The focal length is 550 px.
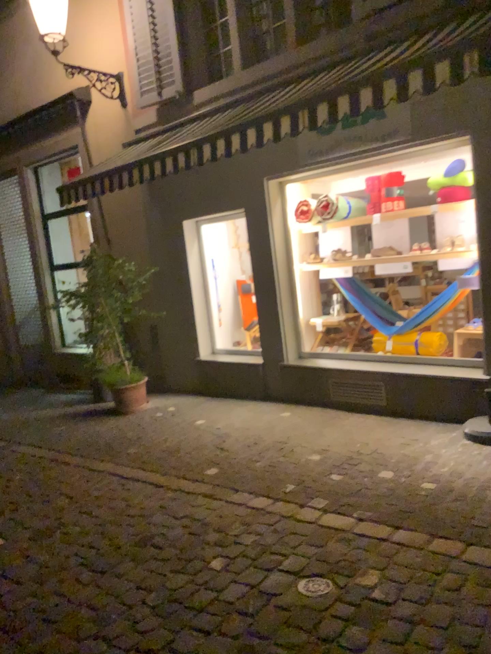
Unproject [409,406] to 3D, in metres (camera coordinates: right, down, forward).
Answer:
(1.49, 0.78, 4.97)

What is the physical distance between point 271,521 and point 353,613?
3.30 ft

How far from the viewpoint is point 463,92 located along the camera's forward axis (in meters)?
4.25

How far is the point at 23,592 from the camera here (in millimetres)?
2951

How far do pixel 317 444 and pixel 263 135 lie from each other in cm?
251

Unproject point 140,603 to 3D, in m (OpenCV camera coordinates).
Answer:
(-0.51, 1.41, 2.72)

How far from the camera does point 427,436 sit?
14.3ft

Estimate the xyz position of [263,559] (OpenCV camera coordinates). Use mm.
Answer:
(104, 1302, 2977)

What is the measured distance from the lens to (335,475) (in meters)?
3.93

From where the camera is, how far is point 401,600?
250cm

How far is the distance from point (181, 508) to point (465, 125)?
363cm

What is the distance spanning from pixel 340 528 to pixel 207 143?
3.17 meters

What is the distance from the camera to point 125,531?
3.53 metres

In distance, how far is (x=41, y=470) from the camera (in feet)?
16.2

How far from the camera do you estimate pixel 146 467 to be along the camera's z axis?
465 cm

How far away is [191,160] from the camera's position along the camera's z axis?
4.80 meters

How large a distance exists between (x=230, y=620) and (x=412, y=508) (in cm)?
137
